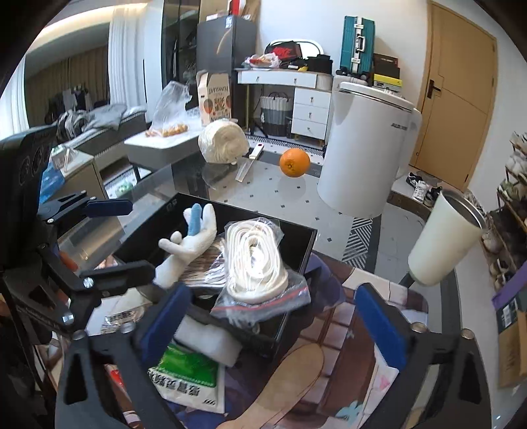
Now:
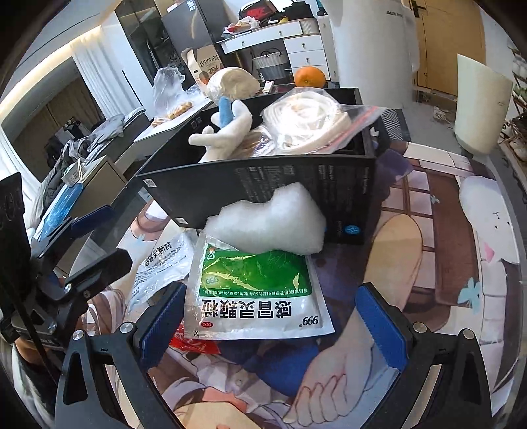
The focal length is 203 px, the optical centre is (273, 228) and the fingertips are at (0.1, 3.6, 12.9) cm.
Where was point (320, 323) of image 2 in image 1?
[215, 405]
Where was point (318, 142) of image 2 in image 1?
[254, 300]
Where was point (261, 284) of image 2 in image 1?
[184, 372]
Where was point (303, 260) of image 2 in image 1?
[217, 365]
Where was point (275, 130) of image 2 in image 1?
[229, 261]
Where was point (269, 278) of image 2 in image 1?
[190, 369]
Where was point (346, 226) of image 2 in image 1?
[259, 352]
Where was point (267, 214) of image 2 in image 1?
[199, 337]
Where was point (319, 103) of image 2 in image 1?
[270, 252]
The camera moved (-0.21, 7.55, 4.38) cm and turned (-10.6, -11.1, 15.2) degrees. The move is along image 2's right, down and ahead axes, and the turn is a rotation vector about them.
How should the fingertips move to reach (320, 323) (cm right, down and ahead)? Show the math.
Same point in image 1: (215, 405)
Lens distortion: too large to triangulate
Depth ≈ 10.5 cm
Right of the camera ≈ 2.7 cm
Down from the camera ≈ 5.4 cm
From the fingertips = (right, down, depth) - fingertips = (2.7, 5.4, 10.5) - (0.1, 3.6, 12.9) = (2.6, 1.8, -2.4) cm
If I closed now, would that point be between the fingertips? maybe
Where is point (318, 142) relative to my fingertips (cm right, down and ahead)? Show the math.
Same point in image 1: (254, 300)
Lens distortion: too large to triangulate
Depth ≈ 11.0 cm
Right of the camera ≈ 2.7 cm
Down from the camera ≈ -5.1 cm
From the fingertips = (right, down, depth) - fingertips = (2.7, -5.1, 11.0) - (0.1, 3.6, 12.9) = (2.6, -8.7, -1.9) cm
If I closed now, would that point be between the fingertips? no
